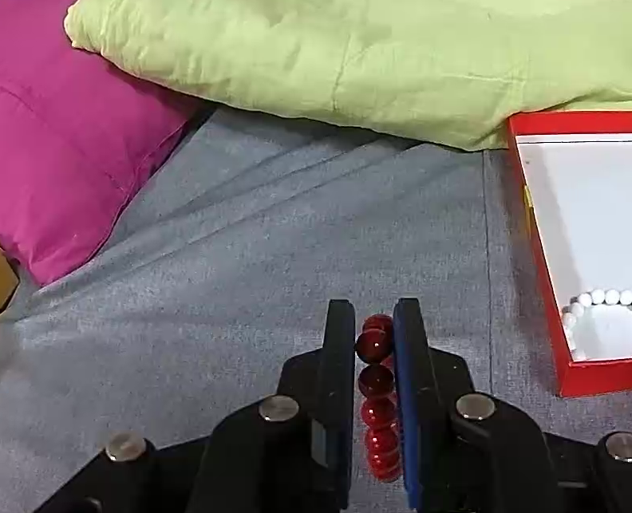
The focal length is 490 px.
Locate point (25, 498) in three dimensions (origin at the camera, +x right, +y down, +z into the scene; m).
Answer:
(-0.171, 0.146, 0.224)

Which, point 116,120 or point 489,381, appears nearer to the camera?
point 489,381

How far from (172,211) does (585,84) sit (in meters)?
0.385

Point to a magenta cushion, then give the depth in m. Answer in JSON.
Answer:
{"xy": [24, 120], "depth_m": 0.391}

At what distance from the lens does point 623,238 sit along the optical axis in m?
0.289

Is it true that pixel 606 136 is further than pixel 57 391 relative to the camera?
Yes

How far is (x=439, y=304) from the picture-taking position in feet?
0.957

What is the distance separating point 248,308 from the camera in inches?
12.40

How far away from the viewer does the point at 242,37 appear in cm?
38.8

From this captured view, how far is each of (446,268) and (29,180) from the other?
0.353m

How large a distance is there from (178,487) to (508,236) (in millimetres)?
306

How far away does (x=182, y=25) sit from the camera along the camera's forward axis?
392 mm

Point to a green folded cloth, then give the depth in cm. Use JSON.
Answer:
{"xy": [447, 56], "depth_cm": 37.7}

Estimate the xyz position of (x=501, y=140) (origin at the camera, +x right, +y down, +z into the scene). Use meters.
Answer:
(0.166, -0.101, 0.407)

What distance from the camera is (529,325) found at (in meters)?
0.265

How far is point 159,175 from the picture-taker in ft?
1.525

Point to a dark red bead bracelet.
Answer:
(379, 399)

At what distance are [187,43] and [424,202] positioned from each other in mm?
248

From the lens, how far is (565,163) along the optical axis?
1.211 feet

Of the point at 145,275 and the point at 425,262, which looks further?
the point at 145,275
